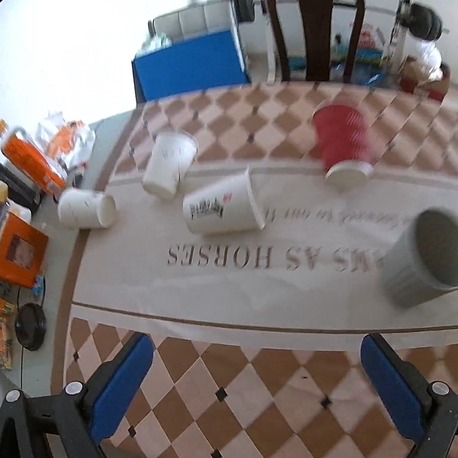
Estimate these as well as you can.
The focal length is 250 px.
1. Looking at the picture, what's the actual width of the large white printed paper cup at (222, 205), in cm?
6.4 cm
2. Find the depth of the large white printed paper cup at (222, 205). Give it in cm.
28.6 cm
